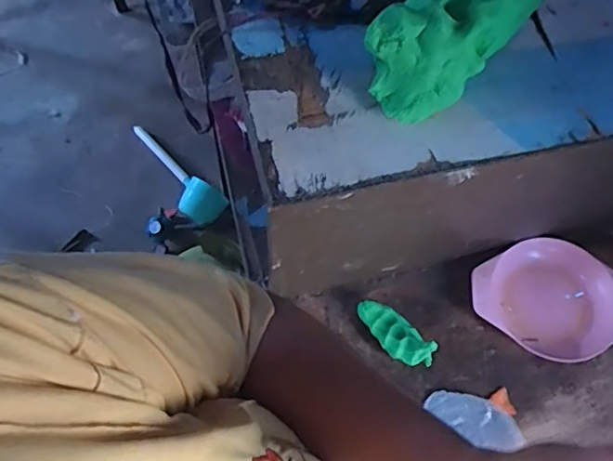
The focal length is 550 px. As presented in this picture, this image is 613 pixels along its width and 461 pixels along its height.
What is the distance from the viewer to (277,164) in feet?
1.474

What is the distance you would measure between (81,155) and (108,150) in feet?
0.251

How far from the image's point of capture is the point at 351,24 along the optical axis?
525mm

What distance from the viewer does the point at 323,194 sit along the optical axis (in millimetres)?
442

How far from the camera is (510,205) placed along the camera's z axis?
56.5 cm

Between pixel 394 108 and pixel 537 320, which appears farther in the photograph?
pixel 537 320

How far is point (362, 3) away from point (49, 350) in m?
0.450

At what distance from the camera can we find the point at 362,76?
1.618ft

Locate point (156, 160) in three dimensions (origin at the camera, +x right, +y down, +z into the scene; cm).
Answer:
(-42.9, -20.1, 157.1)

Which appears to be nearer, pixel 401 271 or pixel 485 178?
pixel 485 178

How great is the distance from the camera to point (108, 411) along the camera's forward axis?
21.9 centimetres

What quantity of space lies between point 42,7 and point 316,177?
1741mm

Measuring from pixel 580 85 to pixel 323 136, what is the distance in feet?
0.800

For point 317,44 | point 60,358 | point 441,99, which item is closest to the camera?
point 60,358

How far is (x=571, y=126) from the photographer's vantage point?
0.477 meters

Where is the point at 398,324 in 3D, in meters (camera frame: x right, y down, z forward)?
(0.105, 0.107, 0.625)

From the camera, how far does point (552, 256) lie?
2.162 ft

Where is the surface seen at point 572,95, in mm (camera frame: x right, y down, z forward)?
(240, -122, 495)

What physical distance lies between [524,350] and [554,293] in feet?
0.259

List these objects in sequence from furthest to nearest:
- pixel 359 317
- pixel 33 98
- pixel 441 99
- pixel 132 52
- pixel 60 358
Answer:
pixel 132 52 → pixel 33 98 → pixel 359 317 → pixel 441 99 → pixel 60 358

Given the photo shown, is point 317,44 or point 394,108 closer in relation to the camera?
point 394,108

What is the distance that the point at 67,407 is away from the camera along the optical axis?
207 mm

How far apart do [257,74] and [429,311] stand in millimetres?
345
